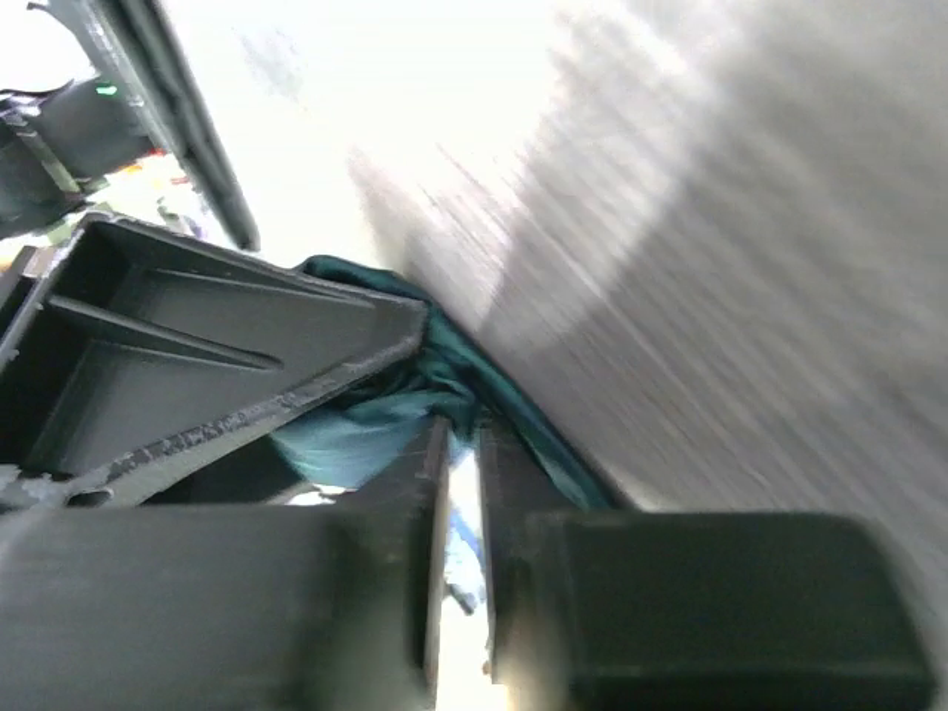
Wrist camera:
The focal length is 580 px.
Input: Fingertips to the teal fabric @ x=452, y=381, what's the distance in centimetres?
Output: ~1.4 cm
